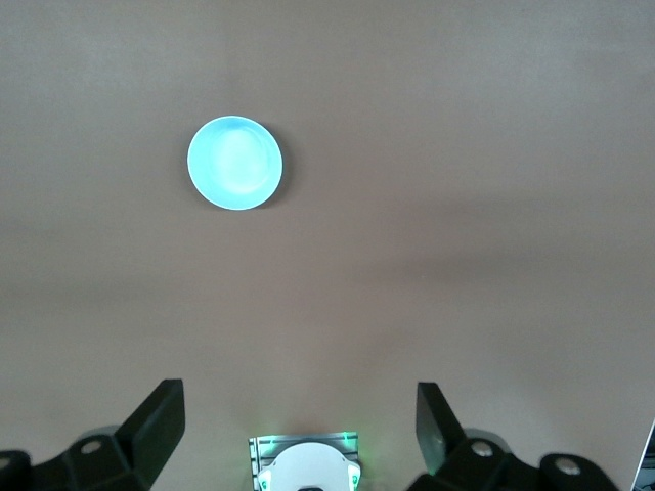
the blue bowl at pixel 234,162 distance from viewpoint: 55 centimeters
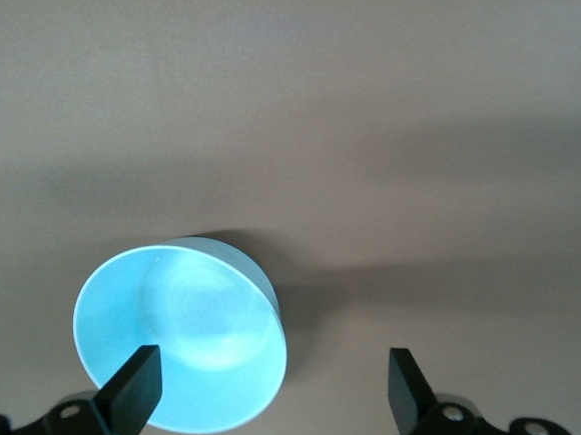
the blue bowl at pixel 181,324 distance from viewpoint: 26 centimeters
